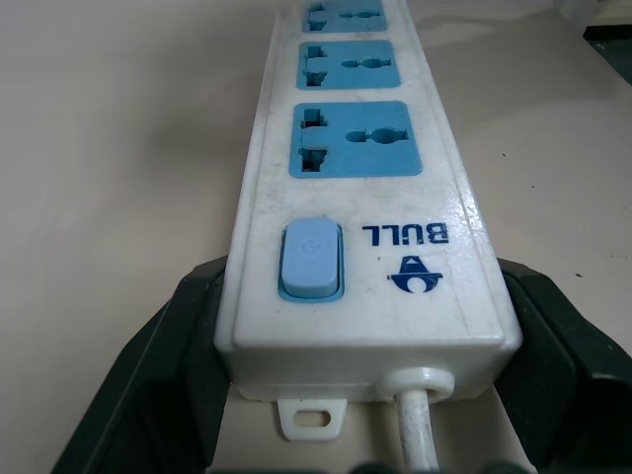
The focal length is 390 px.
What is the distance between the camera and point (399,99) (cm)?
Looking through the camera, point (399,99) is about 11.5 centimetres away.
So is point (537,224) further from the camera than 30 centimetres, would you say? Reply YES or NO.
NO.
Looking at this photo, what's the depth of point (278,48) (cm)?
Point (278,48) has a depth from the camera of 14.0 centimetres.
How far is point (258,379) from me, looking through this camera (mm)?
Point (258,379) is at a depth of 81 millimetres.
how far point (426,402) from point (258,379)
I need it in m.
As the crow flies, point (426,402) to point (258,379) is 0.035 metres.
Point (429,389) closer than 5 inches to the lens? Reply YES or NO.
YES.
